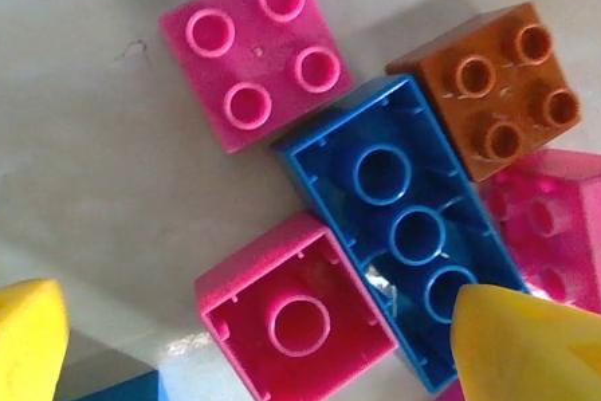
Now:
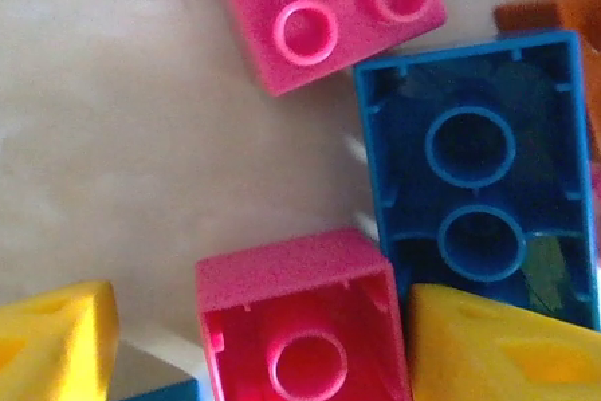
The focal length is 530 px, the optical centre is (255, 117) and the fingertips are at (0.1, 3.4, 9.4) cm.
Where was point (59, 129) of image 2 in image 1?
[49, 166]
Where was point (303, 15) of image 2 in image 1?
[244, 93]
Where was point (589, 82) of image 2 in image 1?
[451, 119]
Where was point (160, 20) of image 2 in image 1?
[129, 77]
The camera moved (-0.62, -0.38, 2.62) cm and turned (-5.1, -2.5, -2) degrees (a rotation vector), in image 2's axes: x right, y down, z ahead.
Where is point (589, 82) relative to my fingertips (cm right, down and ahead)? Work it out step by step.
Same point in image 1: (451, 119)
Lens distortion: small
With the camera's turn undone = (451, 119) rotated by (5.1, 2.5, 2) degrees = (479, 79)
Disparity in x = 479 - 589 = -110 px
Pixels from centre = 479 - 255 = 224 px
Depth = (focal length * move right - pixels from centre * move ahead) / disparity = (530 * (-0.62) - 224 * 2.62) / (-110) = (-328.6 - 586.88) / (-110) = -915.48 / (-110) = 8.3 cm
Right of the camera = (x - centre x) * depth / focal length = (589 - 255) * 8.3 / 530 = 5.2 cm
Down from the camera = (y - centre y) * depth / focal length = (82 - 117) * 8.3 / 530 = -0.5 cm
Offset = (right, down, depth) - fingertips = (5.2, -0.5, 8.3) - (0.1, 3.4, 9.4) = (5.1, -3.9, -1.1) cm
Is that point where the fingertips would close? no
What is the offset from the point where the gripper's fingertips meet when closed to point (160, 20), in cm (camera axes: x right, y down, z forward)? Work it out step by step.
Same point in image 1: (129, 77)
Lens distortion: small
With the camera's turn undone = (129, 77) rotated by (5.1, 2.5, 2) degrees = (154, 26)
Disparity in x = 154 - 160 = -6 px, too small to triangulate
Depth: about 9.7 cm
Right of the camera = (x - centre x) * depth / focal length = (160 - 255) * 9.7 / 530 = -1.7 cm
Down from the camera = (y - centre y) * depth / focal length = (20 - 117) * 9.7 / 530 = -1.8 cm
Offset = (right, down, depth) - fingertips = (-1.7, -1.8, 9.7) - (0.1, 3.4, 9.4) = (-1.8, -5.2, 0.3) cm
Is that point where the fingertips would close? no
